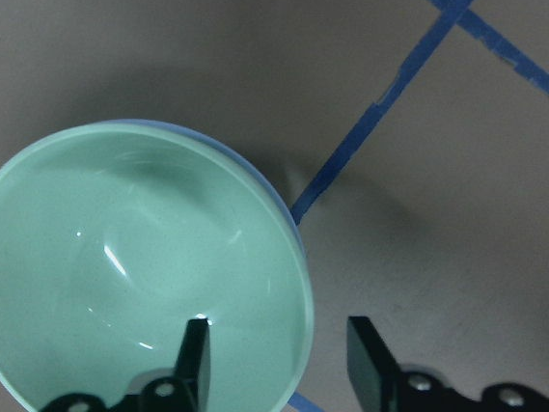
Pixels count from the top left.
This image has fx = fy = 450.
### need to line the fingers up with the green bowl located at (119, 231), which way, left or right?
Left for the green bowl located at (119, 231).

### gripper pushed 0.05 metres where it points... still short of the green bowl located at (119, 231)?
Yes.

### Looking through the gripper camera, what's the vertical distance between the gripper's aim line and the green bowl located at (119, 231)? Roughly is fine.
Approximately 0.02 metres up.

